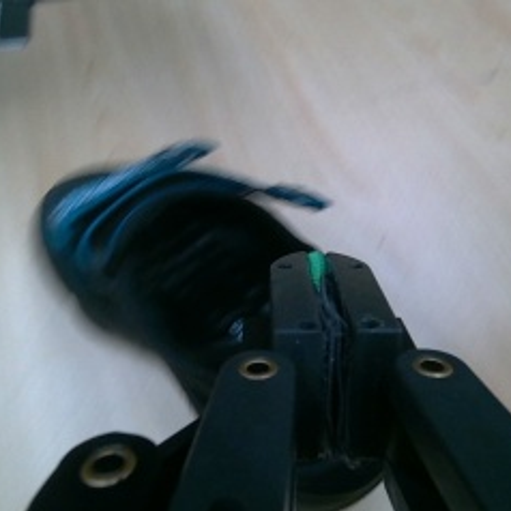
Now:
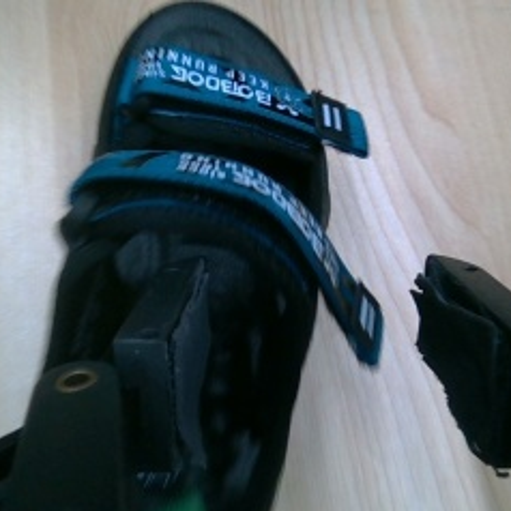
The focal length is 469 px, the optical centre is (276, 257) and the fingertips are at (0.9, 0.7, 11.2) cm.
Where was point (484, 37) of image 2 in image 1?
[387, 119]
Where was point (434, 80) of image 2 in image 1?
[352, 163]
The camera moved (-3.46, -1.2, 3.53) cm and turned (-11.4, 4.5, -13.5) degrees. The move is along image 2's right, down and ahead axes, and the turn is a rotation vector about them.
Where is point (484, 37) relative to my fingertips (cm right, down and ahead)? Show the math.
Same point in image 1: (387, 119)
Lens distortion: small
With the camera's turn undone = (387, 119) rotated by (11.4, -4.5, 13.5) degrees = (398, 43)
Disparity in x = 398 - 484 = -86 px
Pixels from centre = 398 - 276 = 122 px
Depth = (focal length * move right - pixels from centre * move ahead) / disparity = (469 * (-3.46) - 122 * 3.53) / (-86) = (-1622.74 - 430.66) / (-86) = -2053.4 / (-86) = 23.9 cm
Right of the camera ~ 10.7 cm
Down from the camera ~ -11.3 cm
Offset = (right, down, depth) - fingertips = (10.7, -11.3, 23.9) - (0.9, 0.7, 11.2) = (9.8, -12.0, 12.7) cm
Would closing now pinch that exact spot? no
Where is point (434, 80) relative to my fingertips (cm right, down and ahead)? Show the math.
Same point in image 1: (352, 163)
Lens distortion: small
With the camera's turn undone = (352, 163) rotated by (11.4, -4.5, 13.5) degrees = (350, 81)
Disparity in x = 350 - 434 = -84 px
Pixels from centre = 350 - 276 = 74 px
Depth = (focal length * move right - pixels from centre * move ahead) / disparity = (469 * (-3.46) - 74 * 3.53) / (-84) = (-1622.74 - 261.22) / (-84) = -1883.96 / (-84) = 22.4 cm
Right of the camera = (x - centre x) * depth / focal length = (434 - 276) * 22.4 / 469 = 7.5 cm
Down from the camera = (y - centre y) * depth / focal length = (80 - 257) * 22.4 / 469 = -8.5 cm
Offset = (right, down, depth) - fingertips = (7.5, -8.5, 22.4) - (0.9, 0.7, 11.2) = (6.6, -9.2, 11.2) cm
Would closing now pinch that exact spot? no
